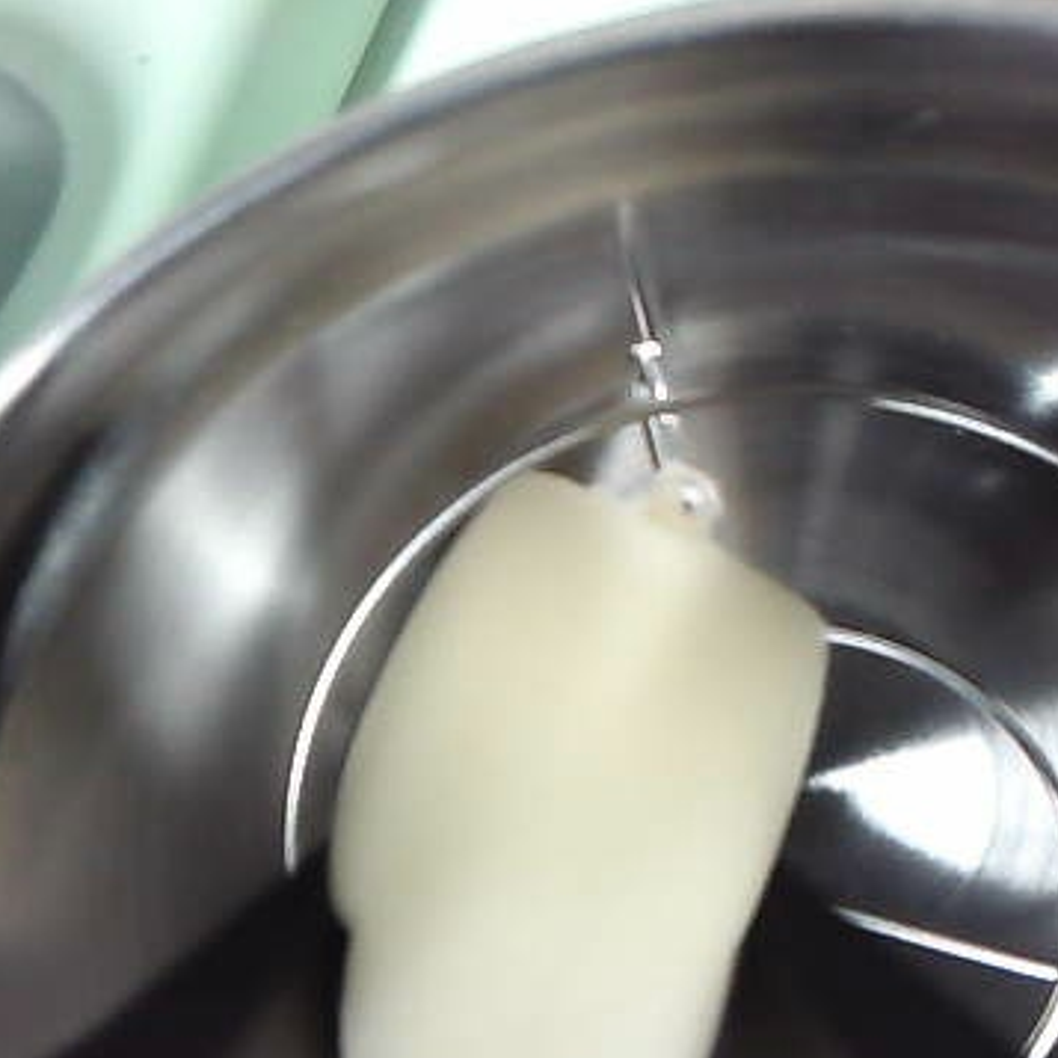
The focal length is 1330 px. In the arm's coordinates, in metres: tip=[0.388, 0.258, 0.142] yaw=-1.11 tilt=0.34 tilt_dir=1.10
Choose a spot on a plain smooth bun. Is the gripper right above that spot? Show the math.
Plain smooth bun: at (570, 831)
Where the gripper would land: (541, 880)
Gap right in the picture ≈ 0.008 m
Gap up in the picture ≈ 0.014 m
Picture right, in the arm's axes = (cos(yaw), sin(yaw)) = (cos(-1.11), sin(-1.11)) = (0.445, -0.896)
Picture up, in the arm's axes = (-sin(yaw), cos(yaw)) = (0.896, 0.445)
Move = gap right × picture right + gap up × picture up = 0.008 × (0.445, -0.896) + 0.014 × (0.896, 0.445) = (0.016, -0.001) m
New position = tip + move = (0.388, 0.258) + (0.016, -0.001) = (0.404, 0.257) m
Length of the move = √(0.016² + (-0.001)²) = 0.016 m
Lined up (within 0.02 m)? 0.016 < 0.02, so yes
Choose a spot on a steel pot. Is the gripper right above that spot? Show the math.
Steel pot: at (122, 446)
Where the gripper would land: (541, 880)
Gap right in the picture ≈ -0.026 m
Gap up in the picture ≈ 0.040 m
Picture right, in the arm's axes = (cos(yaw), sin(yaw)) = (cos(-1.11), sin(-1.11)) = (0.445, -0.896)
Picture up, in the arm's axes = (-sin(yaw), cos(yaw)) = (0.896, 0.445)
Move = gap right × picture right + gap up × picture up = -0.026 × (0.445, -0.896) + 0.040 × (0.896, 0.445) = (0.024, 0.041) m
New position = tip + move = (0.388, 0.258) + (0.024, 0.041) = (0.412, 0.299) m
Length of the move = √(0.024² + 0.041²) = 0.048 m
Lined up (within 0.02 m)? 0.048 ≥ 0.02, so no
